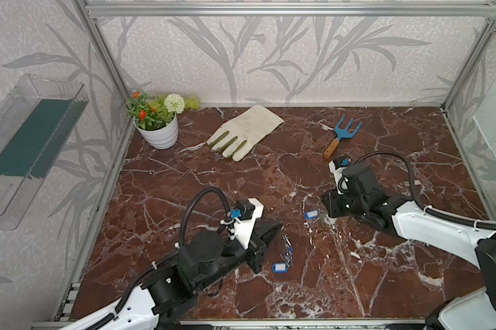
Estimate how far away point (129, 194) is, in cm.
100.4
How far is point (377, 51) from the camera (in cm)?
111.9
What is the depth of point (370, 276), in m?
0.850
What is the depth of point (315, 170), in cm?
105.9
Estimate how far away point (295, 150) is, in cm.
111.7
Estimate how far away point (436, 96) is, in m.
1.268
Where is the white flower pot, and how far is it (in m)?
(164, 137), 1.058 m
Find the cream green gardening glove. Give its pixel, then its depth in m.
(236, 139), 1.116 m
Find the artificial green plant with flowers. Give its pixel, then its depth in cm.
(150, 113), 100.8 cm
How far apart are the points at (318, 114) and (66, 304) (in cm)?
93.0
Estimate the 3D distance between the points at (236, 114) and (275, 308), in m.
0.657
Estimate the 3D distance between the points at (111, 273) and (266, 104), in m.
0.736
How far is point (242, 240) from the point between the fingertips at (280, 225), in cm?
10.3
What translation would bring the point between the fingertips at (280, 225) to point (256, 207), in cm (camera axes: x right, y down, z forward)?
-4.7, -6.0, -9.6
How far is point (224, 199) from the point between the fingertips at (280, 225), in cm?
17.1
